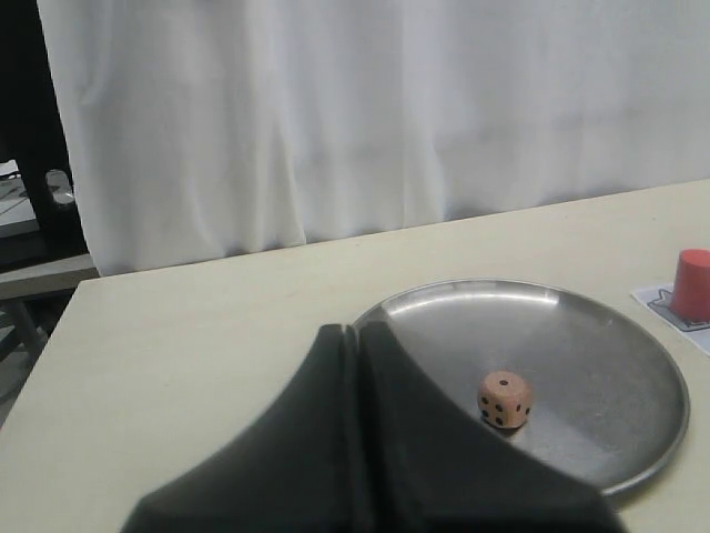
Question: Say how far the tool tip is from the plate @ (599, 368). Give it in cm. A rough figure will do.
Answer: 36

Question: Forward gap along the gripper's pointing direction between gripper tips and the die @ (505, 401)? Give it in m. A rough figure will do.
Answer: 0.20

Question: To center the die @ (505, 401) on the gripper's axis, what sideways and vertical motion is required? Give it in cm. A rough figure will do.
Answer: right 10; down 15

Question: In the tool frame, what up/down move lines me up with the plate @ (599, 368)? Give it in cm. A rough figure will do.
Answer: down 17

